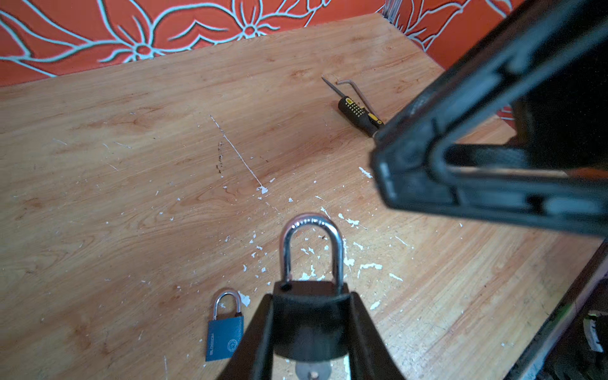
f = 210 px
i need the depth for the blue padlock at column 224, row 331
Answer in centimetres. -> 23.3 cm
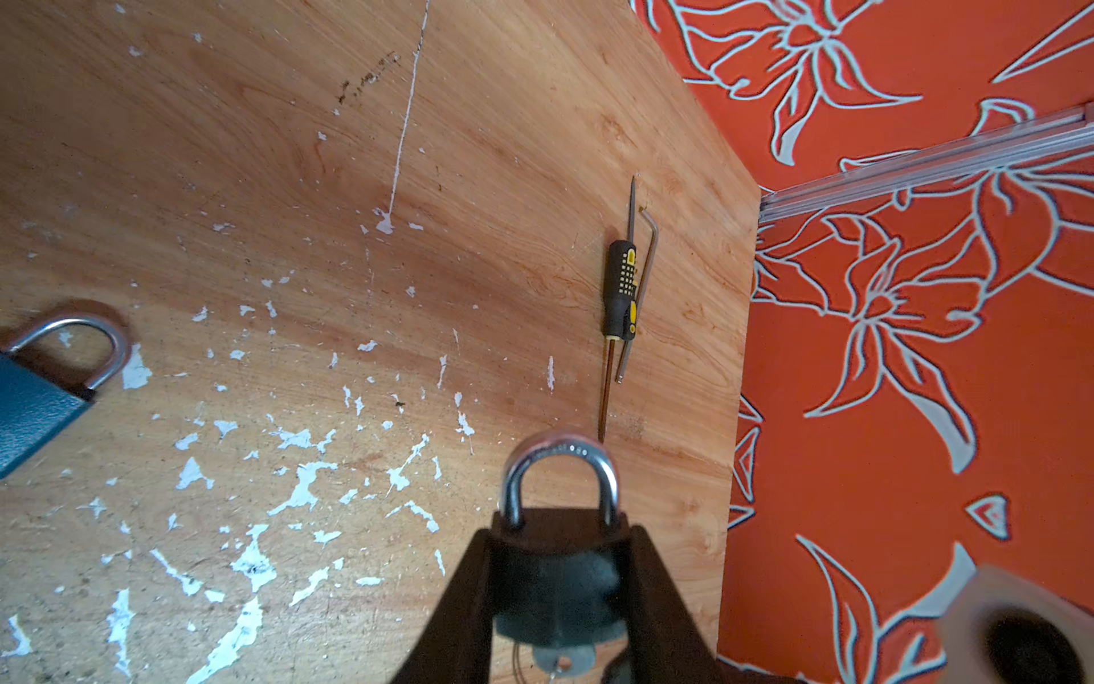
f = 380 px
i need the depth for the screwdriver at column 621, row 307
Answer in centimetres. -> 38.5 cm
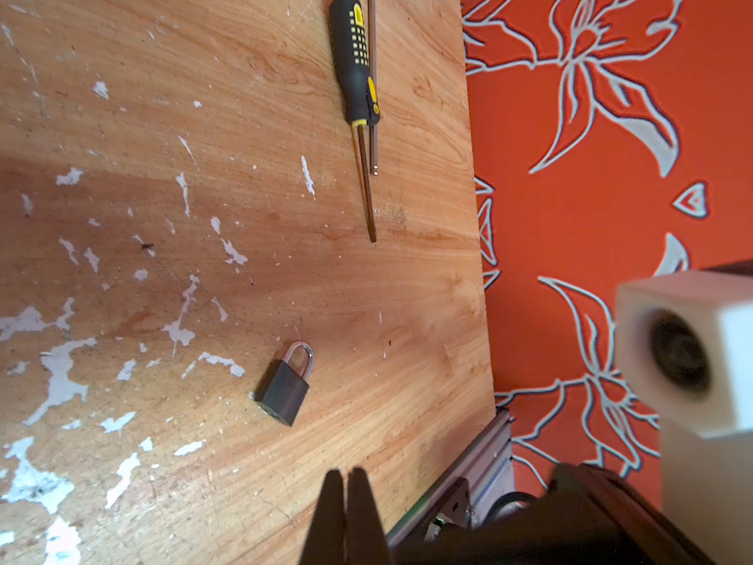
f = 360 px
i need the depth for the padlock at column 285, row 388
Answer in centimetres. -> 23.7 cm
